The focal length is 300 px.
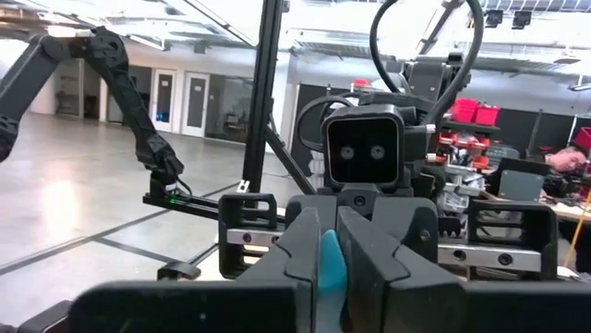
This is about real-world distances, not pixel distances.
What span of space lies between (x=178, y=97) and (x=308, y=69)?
81.61 inches

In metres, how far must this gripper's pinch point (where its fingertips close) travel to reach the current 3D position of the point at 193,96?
4.972

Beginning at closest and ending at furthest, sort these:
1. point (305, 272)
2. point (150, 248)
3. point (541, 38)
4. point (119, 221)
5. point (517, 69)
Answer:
point (305, 272) → point (150, 248) → point (119, 221) → point (541, 38) → point (517, 69)

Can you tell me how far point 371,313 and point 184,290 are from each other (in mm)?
48

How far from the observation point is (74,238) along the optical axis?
1.831m

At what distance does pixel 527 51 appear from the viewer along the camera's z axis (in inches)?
158.05

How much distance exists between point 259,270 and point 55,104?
18.776ft

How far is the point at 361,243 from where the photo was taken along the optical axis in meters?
0.075

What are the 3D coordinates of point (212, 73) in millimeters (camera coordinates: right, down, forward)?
(-1311, -1479, 4678)

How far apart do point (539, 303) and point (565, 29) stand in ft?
17.111

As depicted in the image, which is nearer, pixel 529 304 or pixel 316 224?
pixel 529 304

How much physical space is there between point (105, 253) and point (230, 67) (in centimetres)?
360.7

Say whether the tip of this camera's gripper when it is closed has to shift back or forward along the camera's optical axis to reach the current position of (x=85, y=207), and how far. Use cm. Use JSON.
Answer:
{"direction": "forward", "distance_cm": 209.5}

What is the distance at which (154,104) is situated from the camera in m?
4.632

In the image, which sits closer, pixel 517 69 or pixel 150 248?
pixel 150 248

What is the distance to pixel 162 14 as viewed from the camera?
4328mm

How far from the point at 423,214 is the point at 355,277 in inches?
2.78

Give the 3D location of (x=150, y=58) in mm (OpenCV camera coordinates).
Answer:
(-2259, -1682, 4577)

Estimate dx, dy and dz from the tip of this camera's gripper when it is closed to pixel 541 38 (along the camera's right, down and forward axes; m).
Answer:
(3.124, -1.669, 3.664)

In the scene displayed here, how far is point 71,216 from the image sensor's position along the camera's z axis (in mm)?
2050

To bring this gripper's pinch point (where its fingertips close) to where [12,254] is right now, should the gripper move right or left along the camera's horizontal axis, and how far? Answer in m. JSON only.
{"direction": "left", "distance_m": 1.539}

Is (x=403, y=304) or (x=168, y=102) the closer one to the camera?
(x=403, y=304)

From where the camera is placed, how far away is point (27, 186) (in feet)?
7.691

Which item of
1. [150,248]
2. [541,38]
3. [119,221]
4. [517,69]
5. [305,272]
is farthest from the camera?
[517,69]

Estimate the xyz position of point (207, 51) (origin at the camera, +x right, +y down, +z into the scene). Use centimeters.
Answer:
(-139.0, -181.7, 464.5)

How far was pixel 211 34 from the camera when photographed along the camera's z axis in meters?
4.575

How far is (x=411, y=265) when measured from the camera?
0.211ft
